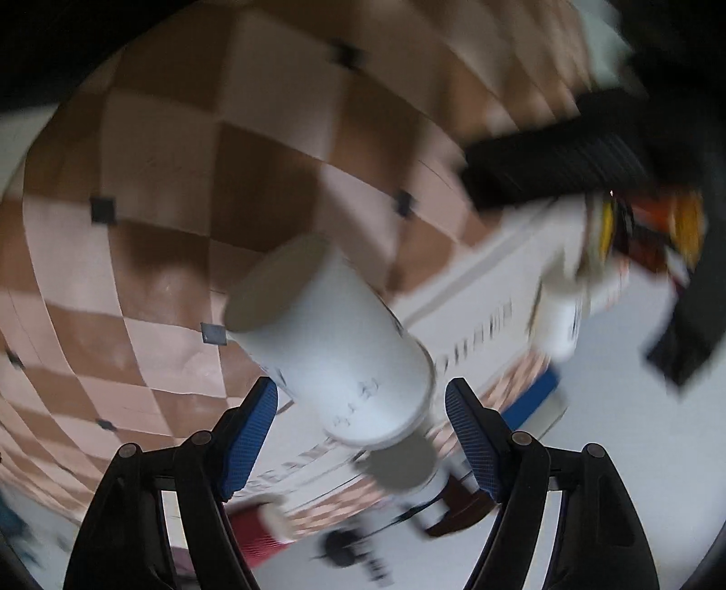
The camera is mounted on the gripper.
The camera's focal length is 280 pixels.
Depth of the point at (465, 410) from the viewer? Answer in centimetres. -> 8.7 centimetres
What is the distance between the camera and the point at (436, 184)? Answer in centimetres. -> 13.4 centimetres
What's the camera depth reading for the point at (374, 252)? Answer in centimetres. -> 14.3 centimetres
At what distance from the camera does the point at (272, 105) appear? Answer in centimetres. -> 8.1 centimetres
What's the camera-distance offset of the point at (207, 359) beyond the point at (186, 183)? Answer in centimetres. -> 5.0 centimetres
The point at (374, 252) and the point at (465, 410): distance? Answer in centimetres. -> 9.0 centimetres
Please report the distance between the lens and the point at (340, 224). Answer in centimetres. -> 12.5 centimetres
Report the point-to-point distance between the point at (340, 224) and the point at (272, 105). Answer in centimetres. -> 6.3 centimetres
